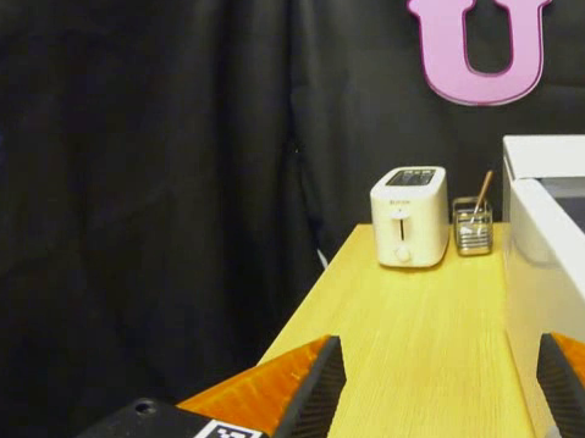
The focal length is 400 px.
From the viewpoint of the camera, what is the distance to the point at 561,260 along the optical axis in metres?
0.204

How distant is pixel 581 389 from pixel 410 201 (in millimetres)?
549

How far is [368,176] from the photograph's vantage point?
2.950 feet

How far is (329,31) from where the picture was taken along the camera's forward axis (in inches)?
31.22

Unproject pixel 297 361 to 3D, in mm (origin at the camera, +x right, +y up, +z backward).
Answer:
(-2, -59, -136)

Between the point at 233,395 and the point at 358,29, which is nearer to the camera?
the point at 233,395

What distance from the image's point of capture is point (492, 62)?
666 millimetres

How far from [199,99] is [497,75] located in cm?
59.7

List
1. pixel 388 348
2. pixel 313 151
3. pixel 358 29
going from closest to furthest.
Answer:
pixel 388 348 < pixel 358 29 < pixel 313 151

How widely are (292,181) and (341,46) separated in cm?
37.6

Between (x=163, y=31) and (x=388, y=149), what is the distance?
564 millimetres

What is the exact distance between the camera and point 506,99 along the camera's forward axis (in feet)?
2.242

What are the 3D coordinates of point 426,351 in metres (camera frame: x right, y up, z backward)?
(0.157, -0.199, -0.458)

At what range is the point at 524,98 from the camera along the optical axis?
658 mm

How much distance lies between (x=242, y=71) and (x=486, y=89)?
0.518m

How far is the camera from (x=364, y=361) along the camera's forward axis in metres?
0.467

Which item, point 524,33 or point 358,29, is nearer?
point 524,33

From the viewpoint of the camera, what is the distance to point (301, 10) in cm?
79.5

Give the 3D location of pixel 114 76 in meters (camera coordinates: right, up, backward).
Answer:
(-0.289, 0.217, -0.513)

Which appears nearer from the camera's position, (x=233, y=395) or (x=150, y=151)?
(x=233, y=395)

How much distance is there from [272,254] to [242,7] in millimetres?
613

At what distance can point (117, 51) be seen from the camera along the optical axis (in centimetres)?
50.5

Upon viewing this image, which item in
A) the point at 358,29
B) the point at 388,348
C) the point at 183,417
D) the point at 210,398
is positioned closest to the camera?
the point at 183,417
